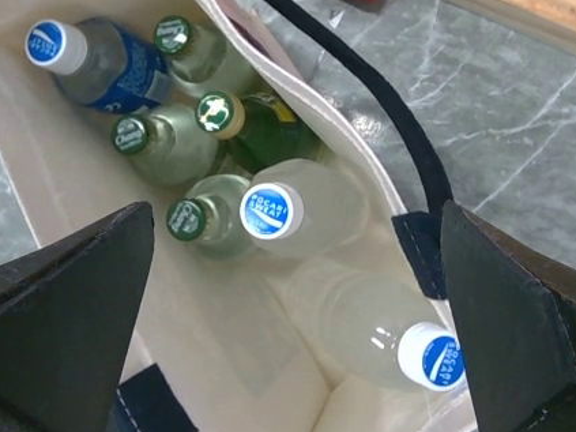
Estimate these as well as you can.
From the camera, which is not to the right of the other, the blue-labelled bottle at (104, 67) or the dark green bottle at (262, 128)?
The blue-labelled bottle.
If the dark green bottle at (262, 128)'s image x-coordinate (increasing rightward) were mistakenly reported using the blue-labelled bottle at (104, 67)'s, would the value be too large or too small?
Too small.
